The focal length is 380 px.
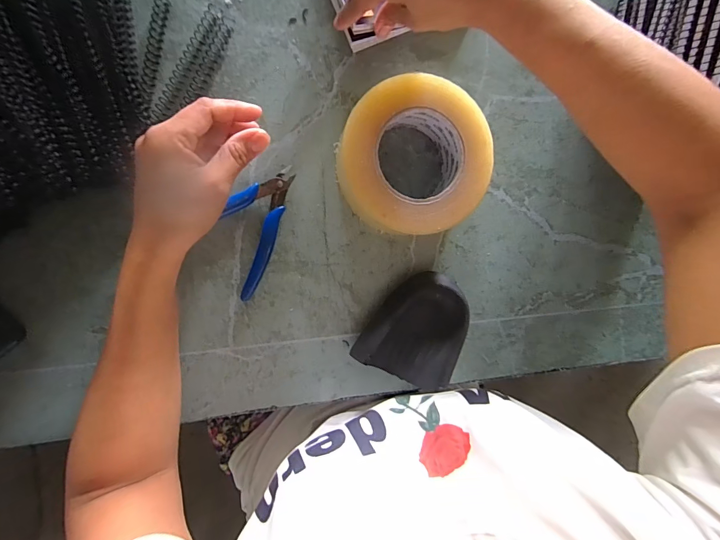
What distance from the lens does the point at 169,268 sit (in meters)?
0.268

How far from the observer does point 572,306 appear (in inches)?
16.25

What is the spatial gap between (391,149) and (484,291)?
0.173 meters

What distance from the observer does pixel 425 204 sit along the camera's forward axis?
0.325 meters

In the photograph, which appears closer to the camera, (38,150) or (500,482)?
(500,482)

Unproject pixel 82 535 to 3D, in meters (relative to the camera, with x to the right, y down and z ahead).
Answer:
(-0.190, 0.181, 0.260)

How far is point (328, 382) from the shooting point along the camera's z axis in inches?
14.86

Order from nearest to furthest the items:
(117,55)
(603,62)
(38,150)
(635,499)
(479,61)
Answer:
(635,499) → (603,62) → (38,150) → (117,55) → (479,61)

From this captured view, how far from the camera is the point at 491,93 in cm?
37.7

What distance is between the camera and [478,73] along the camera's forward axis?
0.372 metres

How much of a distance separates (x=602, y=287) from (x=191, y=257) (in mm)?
427

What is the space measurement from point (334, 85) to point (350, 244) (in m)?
0.149

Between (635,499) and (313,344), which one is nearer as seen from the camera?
(635,499)

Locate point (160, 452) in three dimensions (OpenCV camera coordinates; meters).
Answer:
(-0.159, 0.145, 0.303)

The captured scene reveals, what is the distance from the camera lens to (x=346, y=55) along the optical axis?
0.352 meters

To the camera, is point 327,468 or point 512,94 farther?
point 512,94

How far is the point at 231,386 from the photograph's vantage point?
36.2 cm

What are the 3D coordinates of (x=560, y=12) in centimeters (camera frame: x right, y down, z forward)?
(12.6, -16.1, 23.8)

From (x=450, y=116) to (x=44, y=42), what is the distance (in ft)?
1.046

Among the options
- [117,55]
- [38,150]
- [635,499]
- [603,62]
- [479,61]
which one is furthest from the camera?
[479,61]

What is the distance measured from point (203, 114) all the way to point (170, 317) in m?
0.152

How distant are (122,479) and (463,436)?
250mm

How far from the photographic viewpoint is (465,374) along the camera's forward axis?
1.325 feet
